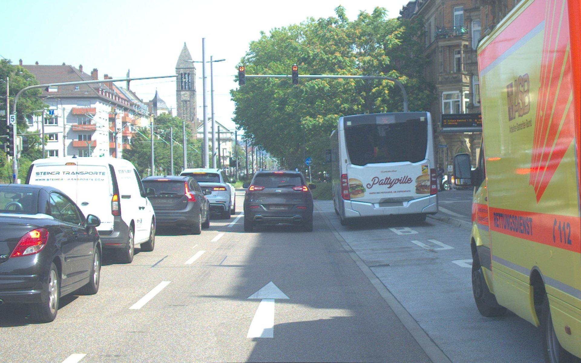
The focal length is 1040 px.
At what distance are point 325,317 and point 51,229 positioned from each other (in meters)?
3.01

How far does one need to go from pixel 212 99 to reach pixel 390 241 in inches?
1732

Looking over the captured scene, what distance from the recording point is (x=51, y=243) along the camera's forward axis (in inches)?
395

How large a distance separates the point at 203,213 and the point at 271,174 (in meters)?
2.54

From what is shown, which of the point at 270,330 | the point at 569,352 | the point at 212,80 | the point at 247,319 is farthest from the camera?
the point at 212,80

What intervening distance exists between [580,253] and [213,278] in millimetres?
9791

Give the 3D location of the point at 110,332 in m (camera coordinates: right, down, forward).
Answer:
(-1.71, 1.48, 10.00)

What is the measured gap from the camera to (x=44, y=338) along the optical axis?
379 inches

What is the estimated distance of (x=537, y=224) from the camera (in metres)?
7.11

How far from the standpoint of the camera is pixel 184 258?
1865 centimetres

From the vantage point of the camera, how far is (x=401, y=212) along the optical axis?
2690 centimetres

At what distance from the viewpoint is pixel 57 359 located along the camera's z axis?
842cm

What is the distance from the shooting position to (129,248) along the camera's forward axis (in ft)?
56.3

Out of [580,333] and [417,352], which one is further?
[417,352]

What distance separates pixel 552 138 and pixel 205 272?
1036cm

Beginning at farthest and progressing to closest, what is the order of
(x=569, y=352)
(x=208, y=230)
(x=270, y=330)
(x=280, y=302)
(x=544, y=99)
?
(x=208, y=230), (x=280, y=302), (x=270, y=330), (x=569, y=352), (x=544, y=99)

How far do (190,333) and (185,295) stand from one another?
3.22m

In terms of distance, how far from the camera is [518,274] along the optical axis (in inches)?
315

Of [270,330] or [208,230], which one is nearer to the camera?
[270,330]

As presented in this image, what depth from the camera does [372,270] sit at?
1643cm

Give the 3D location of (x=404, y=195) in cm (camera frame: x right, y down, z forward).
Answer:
(300, 45, 2691)

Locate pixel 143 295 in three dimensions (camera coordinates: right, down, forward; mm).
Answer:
(-1828, 1467, 13057)

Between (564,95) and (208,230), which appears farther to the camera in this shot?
(208,230)
